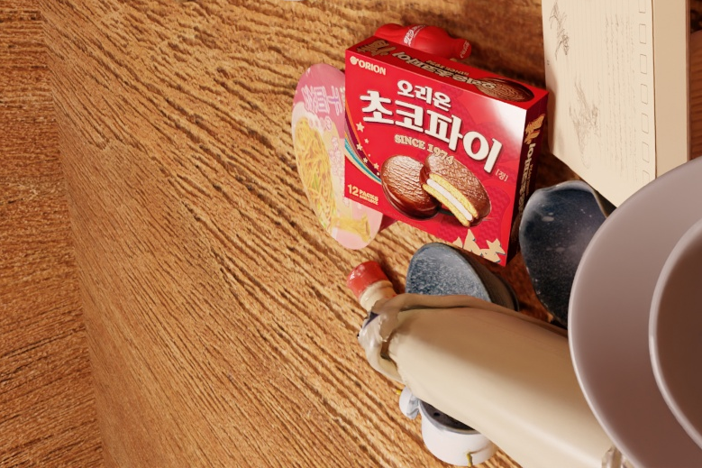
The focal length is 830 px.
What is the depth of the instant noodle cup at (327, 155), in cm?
79.6
